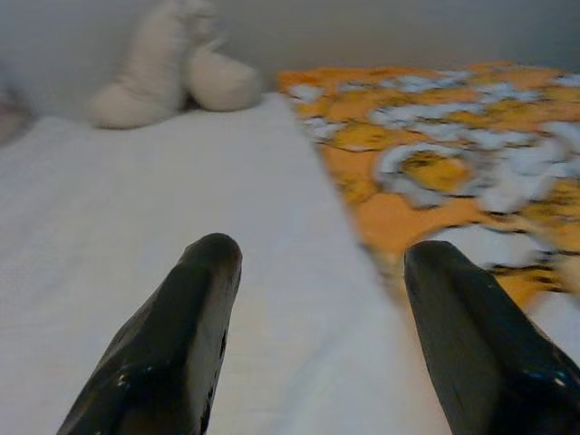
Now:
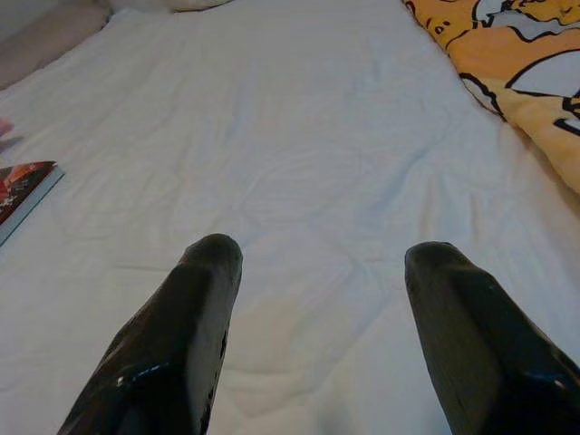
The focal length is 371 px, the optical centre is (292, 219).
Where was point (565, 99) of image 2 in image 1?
hidden
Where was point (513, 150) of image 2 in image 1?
[402, 344]
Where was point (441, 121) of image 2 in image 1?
[340, 300]
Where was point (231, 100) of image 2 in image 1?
[138, 252]
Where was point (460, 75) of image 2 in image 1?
[359, 244]
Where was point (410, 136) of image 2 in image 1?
[311, 318]
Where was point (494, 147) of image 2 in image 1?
[386, 338]
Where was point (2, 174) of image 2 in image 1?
out of view
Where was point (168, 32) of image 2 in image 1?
[86, 152]
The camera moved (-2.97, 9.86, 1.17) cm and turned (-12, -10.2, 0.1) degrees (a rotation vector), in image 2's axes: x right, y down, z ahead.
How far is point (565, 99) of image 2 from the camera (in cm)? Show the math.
Match in image 1: hidden, so can't triangulate
Depth ≈ 31.1 cm
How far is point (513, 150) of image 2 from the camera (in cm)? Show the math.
Match in image 1: (402, 344)
Lens distortion: small
With the camera's turn undone = (402, 344) rotated by (12, 10.2, -0.1) degrees = (472, 267)
Disparity in y = 267 - 150 = 117 px
Pixels from centre = 267 - 219 = 48 px
Depth = (focal length · move down - pixels from centre · move ahead) / disparity = (371 · 9.86 - 48 · 1.17) / 117 = (3658.06 - 56.16) / 117 = 3601.9 / 117 = 30.8 cm
